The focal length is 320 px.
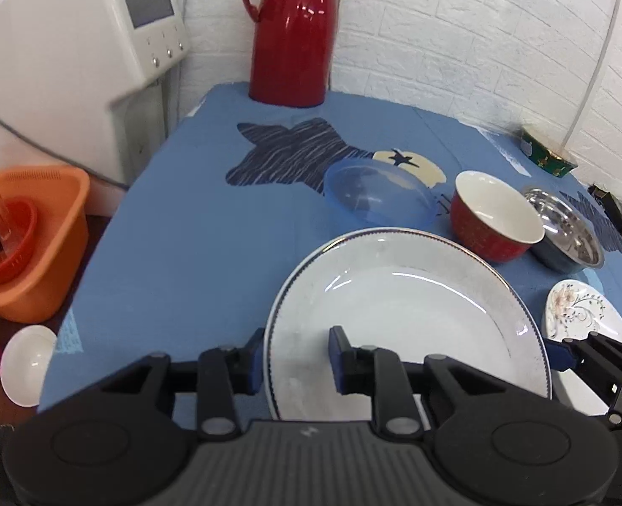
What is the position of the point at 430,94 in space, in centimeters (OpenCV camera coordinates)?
(25.1, -33.6, 57.1)

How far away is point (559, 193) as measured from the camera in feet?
1.52

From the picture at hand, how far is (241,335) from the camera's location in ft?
0.65

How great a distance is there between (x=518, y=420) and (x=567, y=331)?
275mm

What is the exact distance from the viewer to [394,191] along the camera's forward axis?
0.974 ft

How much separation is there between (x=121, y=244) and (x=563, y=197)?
2.267 ft

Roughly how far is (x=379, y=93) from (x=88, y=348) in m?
0.63

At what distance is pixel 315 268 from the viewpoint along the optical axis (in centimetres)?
17.2

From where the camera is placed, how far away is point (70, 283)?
1.194 feet

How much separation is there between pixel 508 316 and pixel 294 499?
0.602ft

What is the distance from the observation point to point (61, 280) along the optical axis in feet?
1.09

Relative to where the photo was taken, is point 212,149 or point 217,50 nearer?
point 212,149

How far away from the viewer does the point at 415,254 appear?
19.3 cm

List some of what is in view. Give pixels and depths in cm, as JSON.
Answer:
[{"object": "blue tablecloth", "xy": [184, 238], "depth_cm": 24.7}, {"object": "white plate", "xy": [408, 315], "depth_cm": 17.5}]

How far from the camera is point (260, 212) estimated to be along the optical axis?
11.08 inches

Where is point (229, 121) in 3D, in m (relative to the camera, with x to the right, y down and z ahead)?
(-0.116, -0.186, 0.407)

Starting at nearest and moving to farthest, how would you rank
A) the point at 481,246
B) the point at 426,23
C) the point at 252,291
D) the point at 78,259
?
1. the point at 252,291
2. the point at 481,246
3. the point at 78,259
4. the point at 426,23

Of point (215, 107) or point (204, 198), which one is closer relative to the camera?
point (204, 198)
